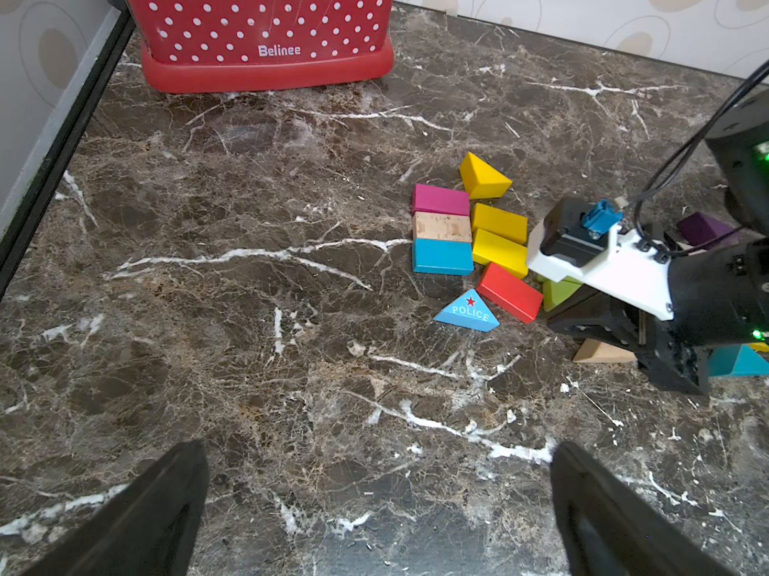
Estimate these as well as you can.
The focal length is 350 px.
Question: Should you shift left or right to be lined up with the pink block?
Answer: right

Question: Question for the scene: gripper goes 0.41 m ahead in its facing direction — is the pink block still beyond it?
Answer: nope

